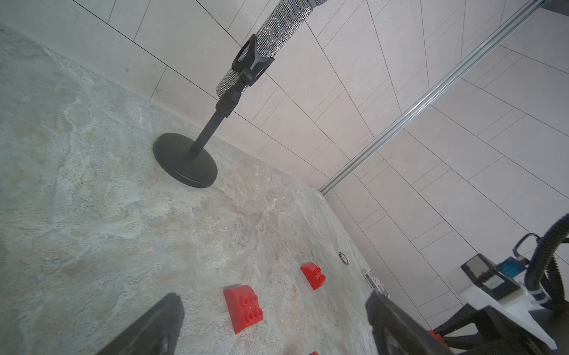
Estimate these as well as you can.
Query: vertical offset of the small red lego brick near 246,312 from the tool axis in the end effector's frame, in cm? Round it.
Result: 13 cm down.
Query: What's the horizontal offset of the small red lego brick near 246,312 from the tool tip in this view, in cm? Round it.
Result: 3 cm left.
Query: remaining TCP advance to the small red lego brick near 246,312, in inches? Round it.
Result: 3 in.
